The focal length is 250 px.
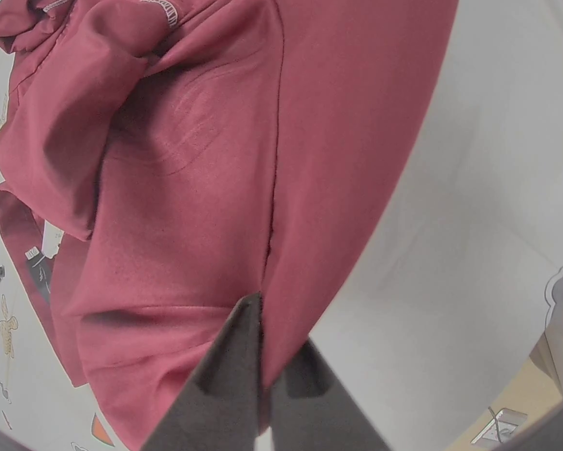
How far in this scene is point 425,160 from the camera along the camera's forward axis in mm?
102

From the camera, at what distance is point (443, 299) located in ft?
0.338

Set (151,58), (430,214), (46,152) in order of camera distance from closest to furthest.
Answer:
(46,152), (151,58), (430,214)

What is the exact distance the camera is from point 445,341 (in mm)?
103

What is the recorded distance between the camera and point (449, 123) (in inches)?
3.86

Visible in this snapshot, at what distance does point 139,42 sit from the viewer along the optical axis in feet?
0.237

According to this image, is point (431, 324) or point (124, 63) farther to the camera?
point (431, 324)

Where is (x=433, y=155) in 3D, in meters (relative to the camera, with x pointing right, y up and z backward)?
(0.069, 0.029, -0.101)

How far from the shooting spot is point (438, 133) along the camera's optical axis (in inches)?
3.93

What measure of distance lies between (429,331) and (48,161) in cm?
16.7

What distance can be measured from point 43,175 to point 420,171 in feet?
0.497

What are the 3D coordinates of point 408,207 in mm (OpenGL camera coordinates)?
(56, 6, -105)

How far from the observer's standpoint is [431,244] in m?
0.103

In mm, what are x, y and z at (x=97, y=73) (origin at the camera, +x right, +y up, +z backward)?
(-63, 50, -62)

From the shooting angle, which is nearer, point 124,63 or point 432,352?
point 124,63

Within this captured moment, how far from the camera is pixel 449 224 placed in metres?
0.101

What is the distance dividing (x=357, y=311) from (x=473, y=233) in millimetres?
62

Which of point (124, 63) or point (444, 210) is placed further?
point (444, 210)

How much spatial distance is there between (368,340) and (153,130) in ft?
0.448

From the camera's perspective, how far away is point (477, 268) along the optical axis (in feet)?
0.325

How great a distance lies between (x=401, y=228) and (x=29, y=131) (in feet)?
0.508

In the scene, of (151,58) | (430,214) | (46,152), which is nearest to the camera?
(46,152)

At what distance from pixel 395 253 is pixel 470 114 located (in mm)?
75
